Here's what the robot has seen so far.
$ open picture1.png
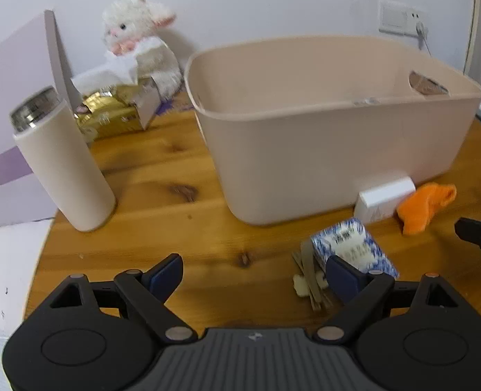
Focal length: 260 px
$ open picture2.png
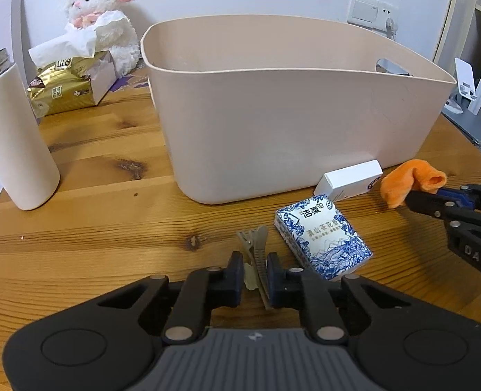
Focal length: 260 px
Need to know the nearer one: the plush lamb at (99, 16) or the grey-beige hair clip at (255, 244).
The grey-beige hair clip
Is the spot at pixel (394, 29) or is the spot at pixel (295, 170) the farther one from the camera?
The spot at pixel (394, 29)
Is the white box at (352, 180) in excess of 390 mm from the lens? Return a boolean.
False
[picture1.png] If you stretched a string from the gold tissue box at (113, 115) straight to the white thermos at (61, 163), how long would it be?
196 mm
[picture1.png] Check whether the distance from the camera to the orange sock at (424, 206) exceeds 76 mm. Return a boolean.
True
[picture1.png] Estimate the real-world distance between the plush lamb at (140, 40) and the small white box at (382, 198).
449 mm
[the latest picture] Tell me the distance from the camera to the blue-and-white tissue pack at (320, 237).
162 mm
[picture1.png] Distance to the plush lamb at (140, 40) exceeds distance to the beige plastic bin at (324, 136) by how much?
229 mm
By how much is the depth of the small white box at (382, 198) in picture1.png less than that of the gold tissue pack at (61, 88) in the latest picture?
96 mm
